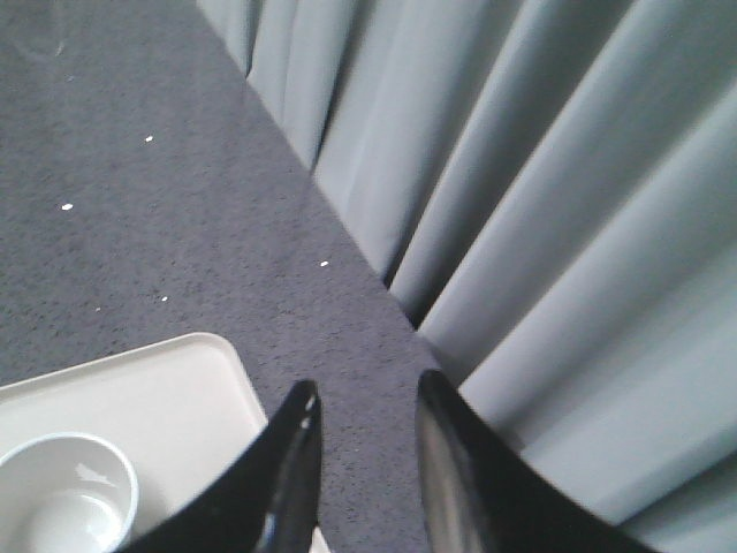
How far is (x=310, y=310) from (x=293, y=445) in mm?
539

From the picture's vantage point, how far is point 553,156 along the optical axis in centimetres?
45.4

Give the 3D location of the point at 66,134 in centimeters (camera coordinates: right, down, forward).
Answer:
(-36.1, -15.6, 69.2)

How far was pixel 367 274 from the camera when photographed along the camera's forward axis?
2.249 ft

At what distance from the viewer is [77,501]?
1.346ft

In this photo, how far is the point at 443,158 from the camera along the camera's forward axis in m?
0.592

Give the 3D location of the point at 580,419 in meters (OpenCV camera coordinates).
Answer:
(0.195, 0.141, 0.514)

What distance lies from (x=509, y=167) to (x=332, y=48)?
10.51 inches

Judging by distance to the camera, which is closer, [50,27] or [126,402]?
[126,402]

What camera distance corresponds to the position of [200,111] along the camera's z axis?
0.795m

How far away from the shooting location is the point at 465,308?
0.594 metres

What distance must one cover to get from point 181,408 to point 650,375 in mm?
390

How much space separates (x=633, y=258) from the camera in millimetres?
420

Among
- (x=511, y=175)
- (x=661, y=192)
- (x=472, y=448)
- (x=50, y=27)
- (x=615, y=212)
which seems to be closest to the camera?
(x=472, y=448)

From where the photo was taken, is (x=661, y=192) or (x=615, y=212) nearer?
(x=661, y=192)

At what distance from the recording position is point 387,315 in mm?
652

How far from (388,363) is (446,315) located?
0.081m

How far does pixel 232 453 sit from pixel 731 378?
38.1cm

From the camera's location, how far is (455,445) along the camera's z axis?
0.085 meters

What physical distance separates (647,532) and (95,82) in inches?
32.05

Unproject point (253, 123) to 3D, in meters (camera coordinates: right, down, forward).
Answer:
(-0.159, -0.199, 0.813)

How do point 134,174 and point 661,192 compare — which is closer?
point 661,192

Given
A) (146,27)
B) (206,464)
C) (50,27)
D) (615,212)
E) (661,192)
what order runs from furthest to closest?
(146,27) > (50,27) > (206,464) > (615,212) > (661,192)
